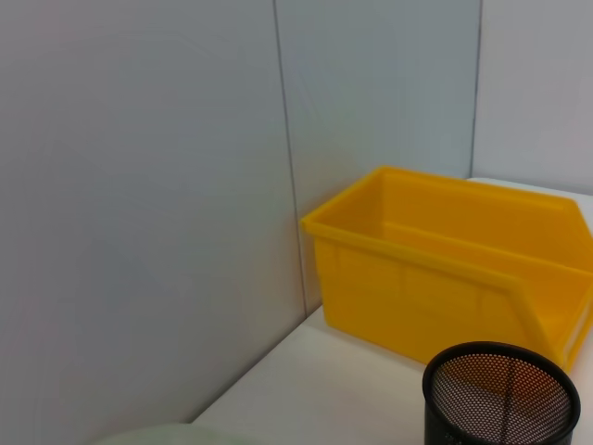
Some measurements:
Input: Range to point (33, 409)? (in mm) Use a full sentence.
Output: Seen from the camera, point (33, 409) lies at a depth of 346 millimetres.
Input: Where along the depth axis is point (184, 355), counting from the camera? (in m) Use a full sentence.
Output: Point (184, 355) lies at roughly 0.439 metres from the camera.
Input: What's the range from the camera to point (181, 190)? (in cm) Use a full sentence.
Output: From the lens, point (181, 190) is about 39.9 centimetres away.
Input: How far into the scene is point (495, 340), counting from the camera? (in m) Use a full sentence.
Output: The z-distance from the camera to point (495, 340) is 0.417 metres.
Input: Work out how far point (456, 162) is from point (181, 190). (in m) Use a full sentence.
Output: Taking depth into account, point (456, 162) and point (181, 190) are 0.491 metres apart.
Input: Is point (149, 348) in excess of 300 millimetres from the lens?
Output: Yep.
